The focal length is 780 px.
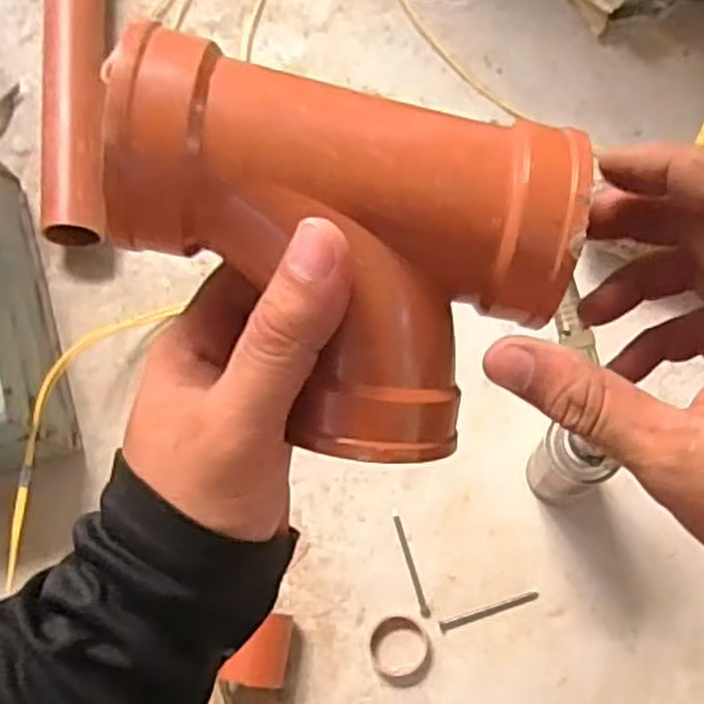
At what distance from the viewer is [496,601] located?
0.725 meters

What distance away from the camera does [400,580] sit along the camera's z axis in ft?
2.438

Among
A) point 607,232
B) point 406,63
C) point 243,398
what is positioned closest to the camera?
point 243,398

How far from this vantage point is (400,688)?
710mm

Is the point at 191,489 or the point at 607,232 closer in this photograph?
the point at 191,489

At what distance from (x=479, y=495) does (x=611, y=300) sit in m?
0.503

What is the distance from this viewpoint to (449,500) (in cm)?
75.8

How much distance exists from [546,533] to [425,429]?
528 mm

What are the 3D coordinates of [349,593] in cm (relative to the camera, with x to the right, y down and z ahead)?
(0.0, 23.6, 74.5)

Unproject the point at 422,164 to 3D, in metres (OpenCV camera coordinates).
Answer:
(0.021, -0.052, 0.228)

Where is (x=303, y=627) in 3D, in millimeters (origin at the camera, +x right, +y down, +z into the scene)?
(-45, 266, 739)

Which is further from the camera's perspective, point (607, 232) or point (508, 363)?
point (607, 232)

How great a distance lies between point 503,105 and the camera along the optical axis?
0.875 meters

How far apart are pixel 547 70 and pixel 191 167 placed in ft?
2.479

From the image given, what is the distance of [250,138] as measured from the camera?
0.224 meters

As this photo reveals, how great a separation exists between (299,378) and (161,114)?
2.98 inches

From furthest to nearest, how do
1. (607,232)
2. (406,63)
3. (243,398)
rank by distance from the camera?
(406,63) → (607,232) → (243,398)

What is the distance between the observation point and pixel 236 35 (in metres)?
0.940

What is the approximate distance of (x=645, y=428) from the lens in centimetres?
21.9

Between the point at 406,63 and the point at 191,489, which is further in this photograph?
the point at 406,63

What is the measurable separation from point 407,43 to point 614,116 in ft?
0.794

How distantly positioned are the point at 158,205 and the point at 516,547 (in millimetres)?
594

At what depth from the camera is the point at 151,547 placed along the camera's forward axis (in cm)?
23.1
